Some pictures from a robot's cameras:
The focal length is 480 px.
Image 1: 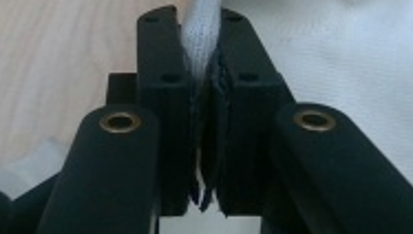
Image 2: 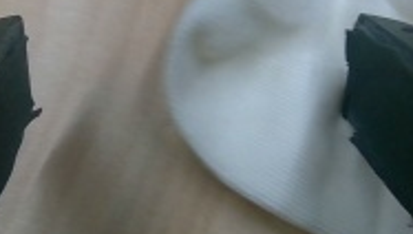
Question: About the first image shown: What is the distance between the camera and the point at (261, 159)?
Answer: 0.09 m

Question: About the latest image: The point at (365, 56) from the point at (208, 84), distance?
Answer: 0.03 m

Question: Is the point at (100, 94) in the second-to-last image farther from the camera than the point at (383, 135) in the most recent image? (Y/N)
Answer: Y

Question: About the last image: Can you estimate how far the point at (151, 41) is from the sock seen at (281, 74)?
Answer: 0.04 m

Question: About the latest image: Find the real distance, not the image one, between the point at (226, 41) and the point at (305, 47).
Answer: 0.02 m

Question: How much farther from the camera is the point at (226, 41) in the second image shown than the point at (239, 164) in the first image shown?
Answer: 0.02 m

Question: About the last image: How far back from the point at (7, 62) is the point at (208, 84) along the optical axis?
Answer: 0.02 m

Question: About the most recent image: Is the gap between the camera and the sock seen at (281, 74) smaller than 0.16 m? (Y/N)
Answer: Y

